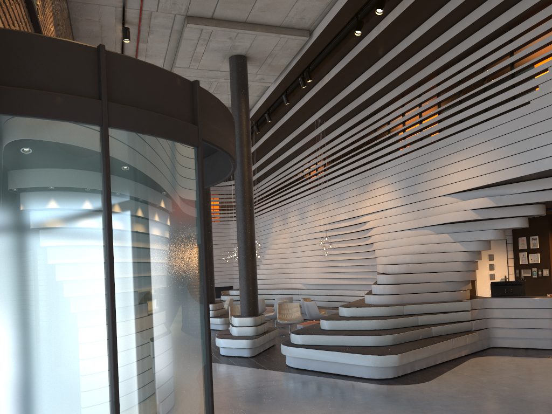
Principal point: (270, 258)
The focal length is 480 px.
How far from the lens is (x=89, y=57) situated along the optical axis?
2.29 metres

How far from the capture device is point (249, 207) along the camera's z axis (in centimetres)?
958

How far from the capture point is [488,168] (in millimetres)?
7891

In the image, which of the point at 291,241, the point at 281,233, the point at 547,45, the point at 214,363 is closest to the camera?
the point at 547,45

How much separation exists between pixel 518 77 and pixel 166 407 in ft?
24.0

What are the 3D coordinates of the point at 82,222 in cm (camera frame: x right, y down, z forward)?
(-88, -17, 223)

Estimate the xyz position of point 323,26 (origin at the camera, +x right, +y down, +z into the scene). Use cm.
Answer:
(96, -420, 861)

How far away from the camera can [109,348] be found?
2275mm

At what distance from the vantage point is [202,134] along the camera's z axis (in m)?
2.85

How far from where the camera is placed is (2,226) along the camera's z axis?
6.76 feet

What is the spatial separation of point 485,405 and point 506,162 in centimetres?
404

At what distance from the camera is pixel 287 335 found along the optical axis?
11.5 meters

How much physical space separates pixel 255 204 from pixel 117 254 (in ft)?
62.2

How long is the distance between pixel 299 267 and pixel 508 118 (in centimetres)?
941

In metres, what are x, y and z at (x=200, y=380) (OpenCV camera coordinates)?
(-0.40, 0.69, 2.70)

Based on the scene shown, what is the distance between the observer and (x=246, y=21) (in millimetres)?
8603

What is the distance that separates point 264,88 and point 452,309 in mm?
7049

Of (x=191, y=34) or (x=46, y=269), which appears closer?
(x=46, y=269)

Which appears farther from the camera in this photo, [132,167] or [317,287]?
[317,287]

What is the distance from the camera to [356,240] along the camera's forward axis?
12921 mm

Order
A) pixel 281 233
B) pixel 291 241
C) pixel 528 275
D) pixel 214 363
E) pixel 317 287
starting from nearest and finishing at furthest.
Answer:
pixel 214 363
pixel 528 275
pixel 317 287
pixel 291 241
pixel 281 233

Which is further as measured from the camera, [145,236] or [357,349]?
[357,349]

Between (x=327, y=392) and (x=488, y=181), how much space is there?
14.7 ft
